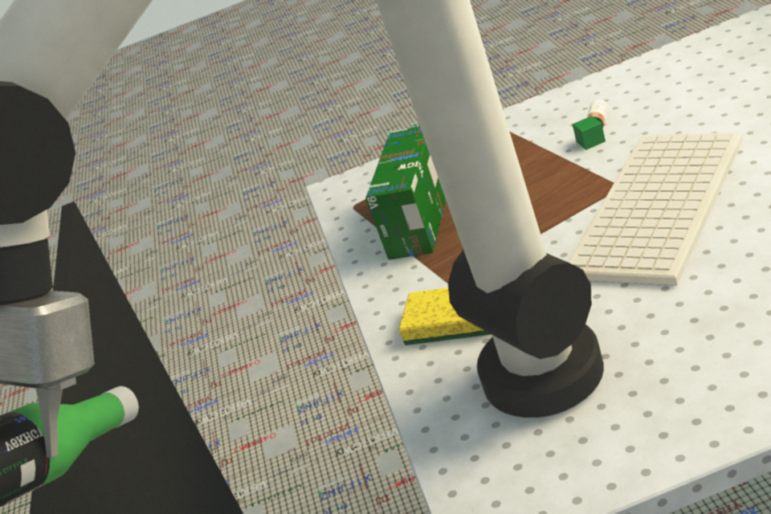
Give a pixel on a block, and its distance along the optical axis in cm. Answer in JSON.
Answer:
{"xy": [589, 132], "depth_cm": 141.1}

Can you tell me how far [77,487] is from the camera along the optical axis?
1.05 metres

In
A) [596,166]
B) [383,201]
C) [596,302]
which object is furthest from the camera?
[596,166]

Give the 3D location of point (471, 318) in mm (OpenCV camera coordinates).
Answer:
(83, 60, 1018)

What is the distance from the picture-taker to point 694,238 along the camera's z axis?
1.16 metres

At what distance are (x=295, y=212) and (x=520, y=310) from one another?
2565mm

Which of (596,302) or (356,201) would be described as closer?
(596,302)

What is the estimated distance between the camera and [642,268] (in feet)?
3.74

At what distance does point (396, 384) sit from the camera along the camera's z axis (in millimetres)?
1131

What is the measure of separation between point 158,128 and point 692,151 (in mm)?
3492

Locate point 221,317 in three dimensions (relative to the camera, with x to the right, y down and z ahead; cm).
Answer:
(-48.0, 17.7, 306.3)

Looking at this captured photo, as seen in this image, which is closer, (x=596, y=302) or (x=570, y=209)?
(x=596, y=302)

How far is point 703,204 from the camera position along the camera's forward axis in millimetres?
1208

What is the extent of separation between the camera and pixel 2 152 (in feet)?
2.25

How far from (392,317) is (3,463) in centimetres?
58.9

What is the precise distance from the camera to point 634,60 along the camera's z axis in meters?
1.60

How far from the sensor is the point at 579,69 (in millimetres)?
3704

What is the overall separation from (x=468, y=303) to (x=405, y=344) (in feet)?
0.63

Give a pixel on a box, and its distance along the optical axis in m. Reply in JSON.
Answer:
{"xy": [406, 196], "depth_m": 1.283}
